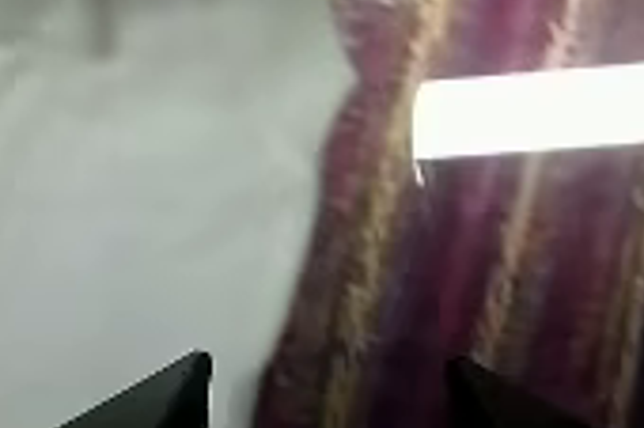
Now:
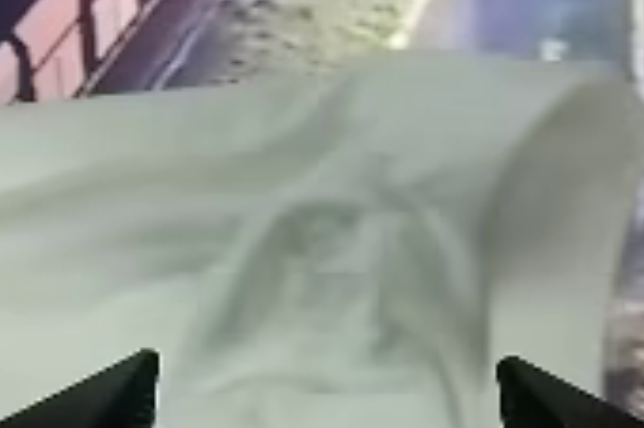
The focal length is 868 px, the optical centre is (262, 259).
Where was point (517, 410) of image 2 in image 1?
on the gripper
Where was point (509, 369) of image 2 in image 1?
on the gripper
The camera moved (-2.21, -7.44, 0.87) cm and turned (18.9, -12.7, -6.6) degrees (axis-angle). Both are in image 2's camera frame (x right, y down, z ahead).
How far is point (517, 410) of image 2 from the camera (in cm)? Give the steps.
Same point in image 1: it moves with the camera, so can't triangulate
Estimated depth ≈ 15.4 cm
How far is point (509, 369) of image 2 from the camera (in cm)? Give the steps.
Same point in image 1: it moves with the camera, so can't triangulate
Estimated depth ≈ 16.0 cm
